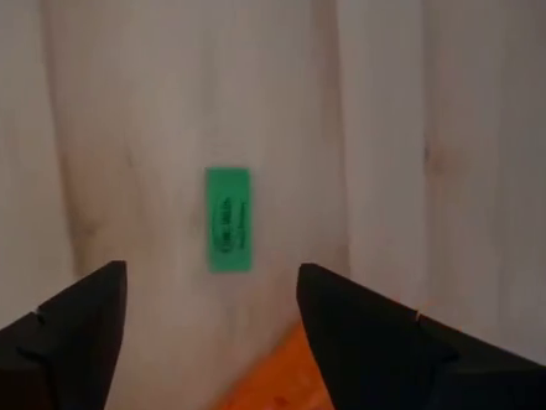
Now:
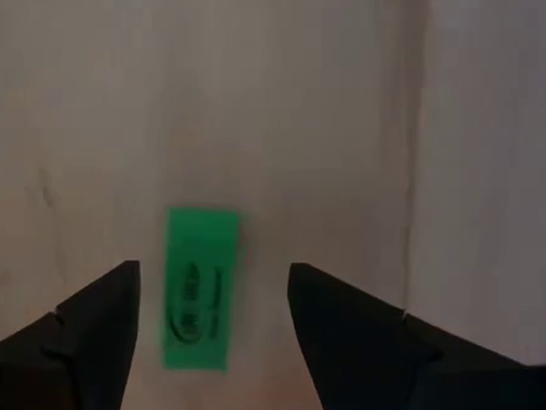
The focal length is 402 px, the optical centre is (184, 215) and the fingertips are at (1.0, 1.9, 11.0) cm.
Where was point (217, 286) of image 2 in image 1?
[241, 213]
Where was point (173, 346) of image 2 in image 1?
[215, 255]
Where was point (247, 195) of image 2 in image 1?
[252, 155]
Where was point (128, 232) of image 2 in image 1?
[182, 184]
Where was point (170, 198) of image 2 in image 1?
[205, 160]
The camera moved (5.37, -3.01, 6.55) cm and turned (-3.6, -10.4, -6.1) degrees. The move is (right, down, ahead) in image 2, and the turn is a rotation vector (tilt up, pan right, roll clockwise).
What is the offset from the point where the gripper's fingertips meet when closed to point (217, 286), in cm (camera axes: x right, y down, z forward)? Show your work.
In image 1: (241, 213)
Lens distortion: small
With the camera's turn undone = (241, 213) rotated by (3.6, 10.4, 6.1) degrees = (320, 197)
Disparity in x = 320 - 217 = 103 px
Pixels from centre = 320 - 184 = 136 px
Depth = (focal length · move right - pixels from centre · move ahead) / disparity = (402 · 5.37 - 136 · 6.55) / 103 = (2158.74 - 890.8) / 103 = 1267.94 / 103 = 12.3 cm
Right of the camera = (x - centre x) · depth / focal length = (217 - 184) · 12.3 / 402 = 1.0 cm
Down from the camera = (y - centre y) · depth / focal length = (286 - 215) · 12.3 / 402 = 2.2 cm
Offset = (right, down, depth) - fingertips = (1.0, 2.2, 12.3) - (1.0, 1.9, 11.0) = (0.0, 0.3, 1.3) cm
If I closed now, would that point be between the fingertips? maybe
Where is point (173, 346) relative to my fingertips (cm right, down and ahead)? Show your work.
In image 1: (215, 255)
Lens distortion: small
With the camera's turn undone = (215, 255) rotated by (3.6, 10.4, 6.1) degrees = (287, 238)
Disparity in x = 287 - 173 = 114 px
Pixels from centre = 287 - 184 = 103 px
Depth = (focal length · move right - pixels from centre · move ahead) / disparity = (402 · 5.37 - 103 · 6.55) / 114 = (2158.74 - 674.65) / 114 = 1484.09 / 114 = 13.0 cm
Right of the camera = (x - centre x) · depth / focal length = (173 - 184) · 13.0 / 402 = -0.4 cm
Down from the camera = (y - centre y) · depth / focal length = (346 - 215) · 13.0 / 402 = 4.2 cm
Offset = (right, down, depth) - fingertips = (-0.4, 4.2, 13.0) - (1.0, 1.9, 11.0) = (-1.4, 2.3, 2.0) cm
If I closed now, would that point be between the fingertips? no
